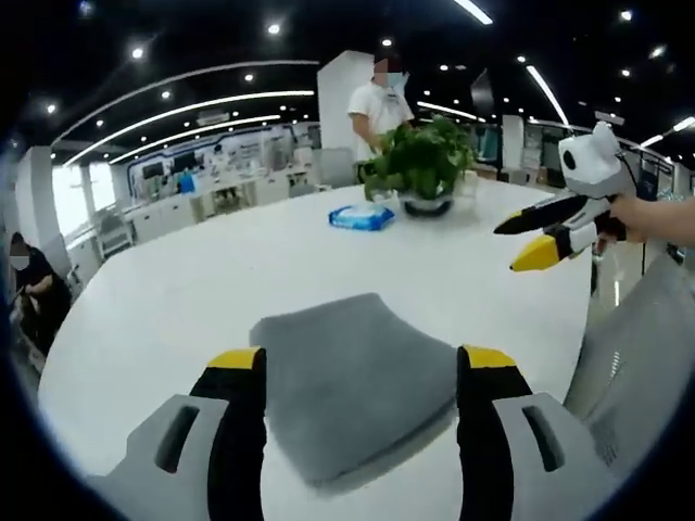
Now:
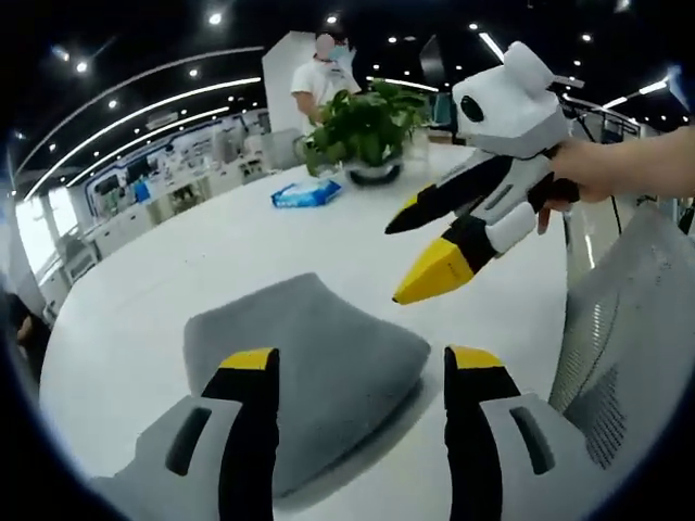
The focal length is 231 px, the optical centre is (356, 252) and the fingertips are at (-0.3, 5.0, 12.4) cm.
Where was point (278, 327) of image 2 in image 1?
[338, 338]
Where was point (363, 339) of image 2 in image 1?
[419, 354]
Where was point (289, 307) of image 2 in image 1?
[356, 322]
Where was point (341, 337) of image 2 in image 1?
[401, 350]
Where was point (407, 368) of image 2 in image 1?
[449, 382]
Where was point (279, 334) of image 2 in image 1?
[338, 344]
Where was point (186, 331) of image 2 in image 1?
[252, 333]
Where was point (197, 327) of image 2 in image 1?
[266, 331]
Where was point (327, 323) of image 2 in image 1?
[385, 339]
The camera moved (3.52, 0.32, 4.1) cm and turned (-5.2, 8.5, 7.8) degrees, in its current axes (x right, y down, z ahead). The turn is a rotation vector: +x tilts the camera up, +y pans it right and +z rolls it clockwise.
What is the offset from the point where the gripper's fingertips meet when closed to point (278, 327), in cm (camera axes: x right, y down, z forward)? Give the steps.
Same point in image 1: (338, 338)
Lens distortion: too large to triangulate
Depth ≈ 19.1 cm
Right of the camera ≈ -7.0 cm
Down from the camera ≈ 6.7 cm
Offset = (right, down, depth) - fingertips = (-7.0, 6.7, 19.1) - (-0.3, 5.0, 12.4) = (-6.7, 1.7, 6.7) cm
Would closing now pinch that exact spot? no
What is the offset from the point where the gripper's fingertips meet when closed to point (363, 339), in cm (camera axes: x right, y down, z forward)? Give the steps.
Same point in image 1: (419, 354)
Lens distortion: too large to triangulate
Depth ≈ 17.6 cm
Right of the camera ≈ 0.6 cm
Down from the camera ≈ 6.9 cm
Offset = (right, down, depth) - fingertips = (0.6, 6.9, 17.6) - (-0.3, 5.0, 12.4) = (0.9, 1.9, 5.2) cm
Would closing now pinch that exact spot? no
